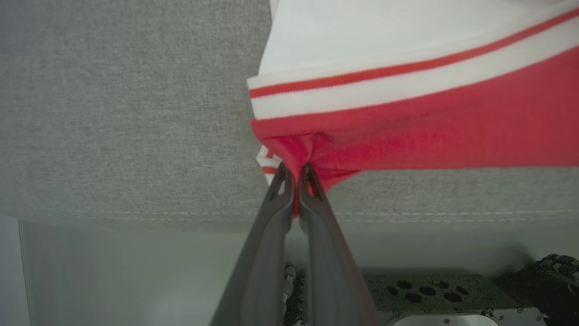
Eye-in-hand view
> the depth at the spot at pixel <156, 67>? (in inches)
About 4 in.
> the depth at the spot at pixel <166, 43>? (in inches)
About 4 in.
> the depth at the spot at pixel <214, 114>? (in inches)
About 4 in.
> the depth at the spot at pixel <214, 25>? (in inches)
About 4 in.
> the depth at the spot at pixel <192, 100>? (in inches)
About 4 in.
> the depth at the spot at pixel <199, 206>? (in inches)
About 5 in.
